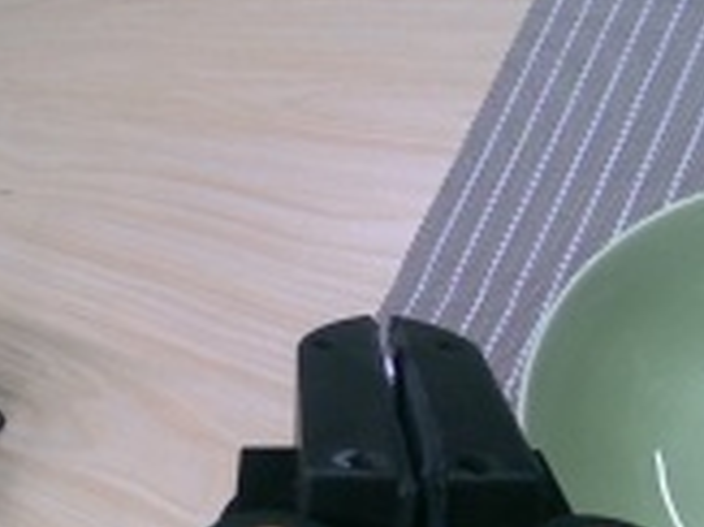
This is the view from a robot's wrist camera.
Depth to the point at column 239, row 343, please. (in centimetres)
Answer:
Approx. 39.2 centimetres
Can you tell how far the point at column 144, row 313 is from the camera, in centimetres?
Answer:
Approx. 42.8 centimetres
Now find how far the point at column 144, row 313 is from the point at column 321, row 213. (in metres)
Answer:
Approx. 0.095 metres
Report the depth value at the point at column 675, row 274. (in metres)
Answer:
Approx. 0.260 metres
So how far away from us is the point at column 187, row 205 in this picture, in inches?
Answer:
Approx. 17.8 inches
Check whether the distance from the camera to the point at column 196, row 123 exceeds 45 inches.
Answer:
No
